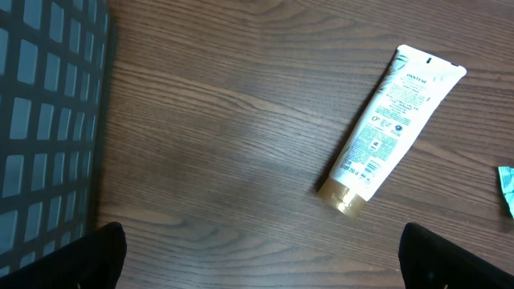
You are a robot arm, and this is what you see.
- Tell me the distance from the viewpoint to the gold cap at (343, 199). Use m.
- 0.270 m or so.
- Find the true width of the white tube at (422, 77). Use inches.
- I'd put it at 2.4 in.
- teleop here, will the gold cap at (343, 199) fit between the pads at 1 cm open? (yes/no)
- no
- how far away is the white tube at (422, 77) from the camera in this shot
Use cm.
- Approximately 28.9 cm.
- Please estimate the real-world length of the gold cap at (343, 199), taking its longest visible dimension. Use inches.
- I'd put the gold cap at (343, 199) at 1.8 in.
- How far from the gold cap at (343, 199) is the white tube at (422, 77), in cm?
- It's about 16.4 cm.
